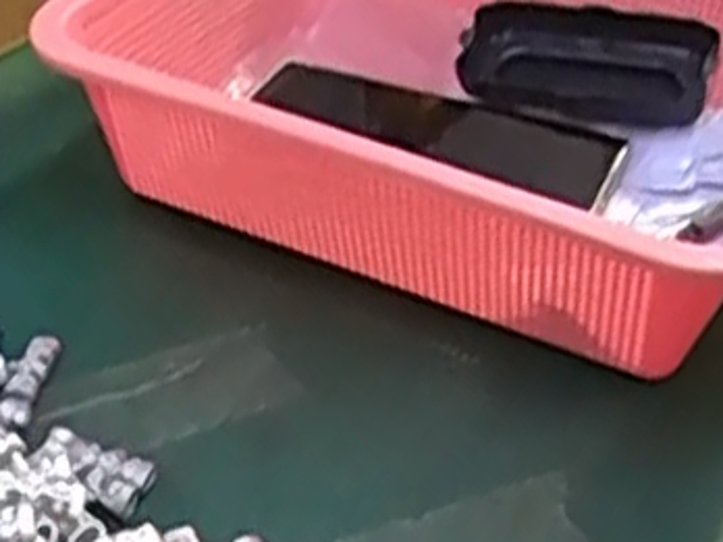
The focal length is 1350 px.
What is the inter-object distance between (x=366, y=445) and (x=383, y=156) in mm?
99

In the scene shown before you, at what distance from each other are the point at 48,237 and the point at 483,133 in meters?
0.190

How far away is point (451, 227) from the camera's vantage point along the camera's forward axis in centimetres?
46.1

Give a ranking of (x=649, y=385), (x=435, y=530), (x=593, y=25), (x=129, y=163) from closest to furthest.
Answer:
(x=435, y=530) → (x=649, y=385) → (x=129, y=163) → (x=593, y=25)

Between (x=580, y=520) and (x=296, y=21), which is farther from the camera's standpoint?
(x=296, y=21)

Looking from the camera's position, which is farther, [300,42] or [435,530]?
[300,42]

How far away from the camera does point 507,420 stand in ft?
1.541

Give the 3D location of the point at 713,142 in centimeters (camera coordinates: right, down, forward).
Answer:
(14.7, -5.4, 56.2)

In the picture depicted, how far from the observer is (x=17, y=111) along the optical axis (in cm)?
62.2

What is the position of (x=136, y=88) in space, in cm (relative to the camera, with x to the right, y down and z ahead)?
(-8.3, -6.7, 49.7)

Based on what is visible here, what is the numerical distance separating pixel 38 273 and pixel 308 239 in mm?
106

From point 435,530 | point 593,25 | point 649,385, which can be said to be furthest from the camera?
point 593,25

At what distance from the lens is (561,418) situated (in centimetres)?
47.1

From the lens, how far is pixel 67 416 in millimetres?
460

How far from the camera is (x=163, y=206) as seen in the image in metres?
0.557

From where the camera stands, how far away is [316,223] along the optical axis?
1.666 ft

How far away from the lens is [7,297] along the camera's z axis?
51.2 cm

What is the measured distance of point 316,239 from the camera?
51.8 cm

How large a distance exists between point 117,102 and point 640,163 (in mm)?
213

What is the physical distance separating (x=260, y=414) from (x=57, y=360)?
0.077 m

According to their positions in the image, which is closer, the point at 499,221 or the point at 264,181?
the point at 499,221

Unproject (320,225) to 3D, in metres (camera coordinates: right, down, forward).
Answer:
(-0.015, -0.017, 0.510)

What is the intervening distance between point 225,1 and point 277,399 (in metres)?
0.223
